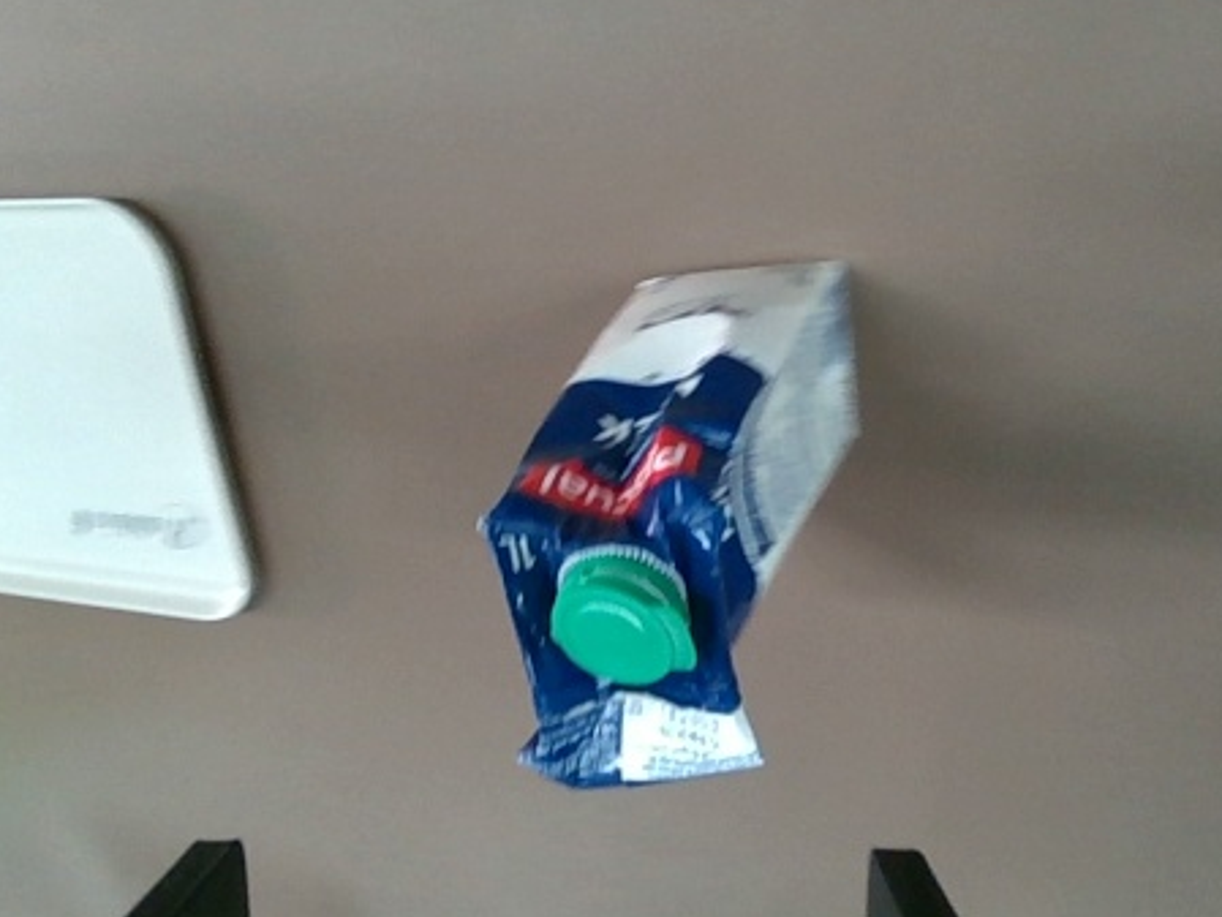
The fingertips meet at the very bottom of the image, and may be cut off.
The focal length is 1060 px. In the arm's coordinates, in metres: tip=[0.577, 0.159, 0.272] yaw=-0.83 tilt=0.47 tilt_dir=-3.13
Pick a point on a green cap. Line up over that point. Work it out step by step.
Green cap: at (621, 624)
Spot straight below the gripper: (688, 634)
Error right in the image ~ -0.014 m
Error up in the image ~ 0.003 m
Image right, in the arm's axes = (cos(yaw), sin(yaw)) = (cos(-0.83), sin(-0.83)) = (0.675, -0.738)
Image up, in the arm's axes = (-sin(yaw), cos(yaw)) = (0.738, 0.675)
Move = error right * image right + error up * image up = -0.014 * (0.675, -0.738) + 0.003 * (0.738, 0.675) = (-0.007, 0.012) m
Goal = tip + move = (0.577, 0.159) + (-0.007, 0.012) = (0.570, 0.171) m
Length of the move = sqrt((-0.007)**2 + 0.012**2) = 0.014 m
Lined up before moving (within 0.02 m)? 0.014 < 0.02, so yes
